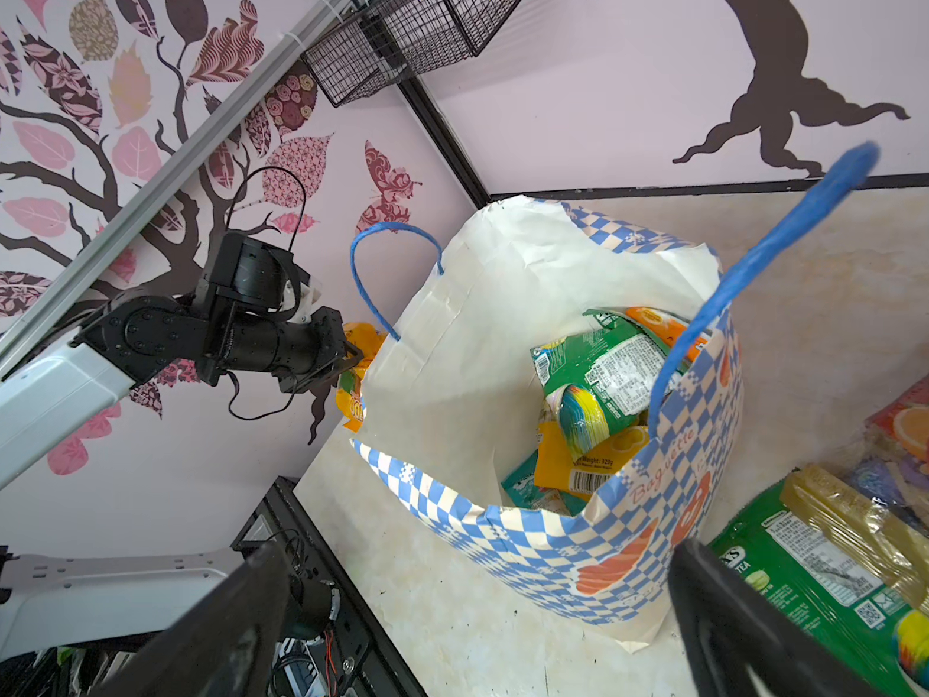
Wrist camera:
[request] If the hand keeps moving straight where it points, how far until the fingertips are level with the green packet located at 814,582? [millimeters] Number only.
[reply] 127
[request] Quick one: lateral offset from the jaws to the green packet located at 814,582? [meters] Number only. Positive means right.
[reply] 0.247
